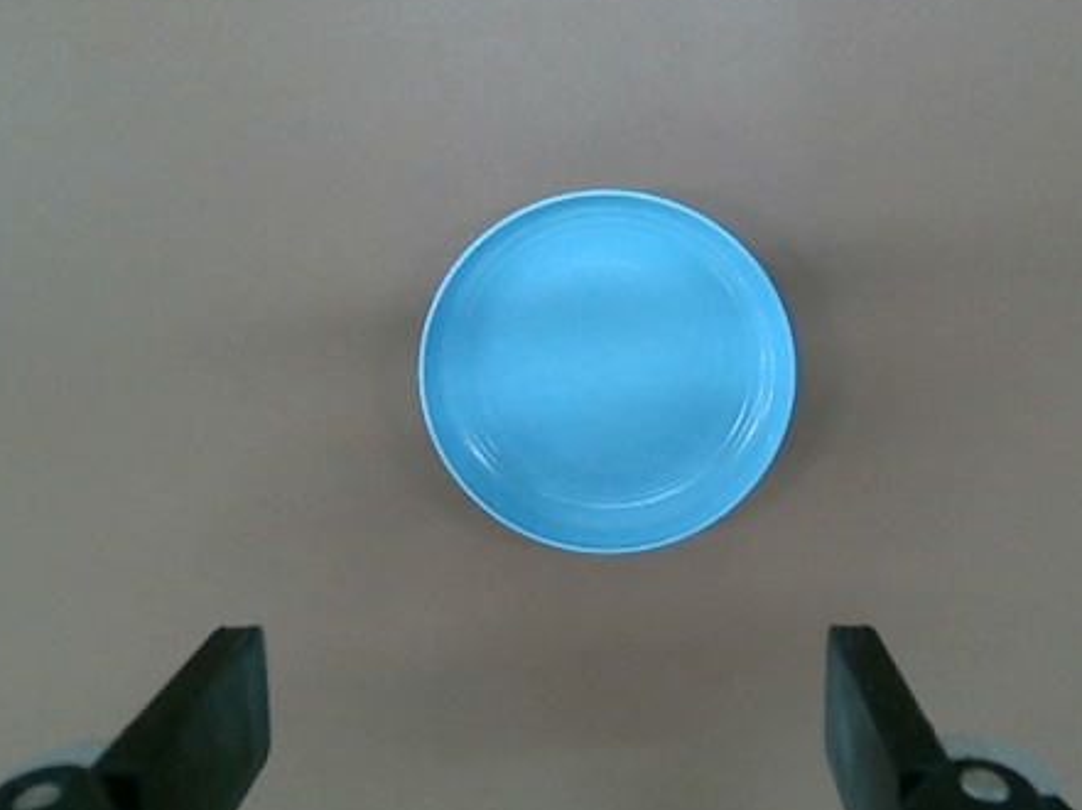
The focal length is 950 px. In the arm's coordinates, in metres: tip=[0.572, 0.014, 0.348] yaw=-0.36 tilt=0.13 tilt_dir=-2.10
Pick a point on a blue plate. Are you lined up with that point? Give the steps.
Blue plate: at (609, 362)
Where the gripper would land: (602, 265)
Gap right in the image ≈ 0.003 m
Gap up in the image ≈ -0.052 m
Image right, in the arm's axes = (cos(yaw), sin(yaw)) = (cos(-0.36), sin(-0.36)) = (0.936, -0.352)
Image up, in the arm's axes = (-sin(yaw), cos(yaw)) = (0.352, 0.936)
Move = gap right * image right + gap up * image up = 0.003 * (0.936, -0.352) + (-0.052) * (0.352, 0.936) = (-0.015, -0.050) m
Target = tip + move = (0.572, 0.014) + (-0.015, -0.050) = (0.557, -0.036) m
Length of the move = sqrt((-0.015)^2 + (-0.050)^2) = 0.052 m
Lined up (within 0.02 m)? 0.052 >= 0.02, so no
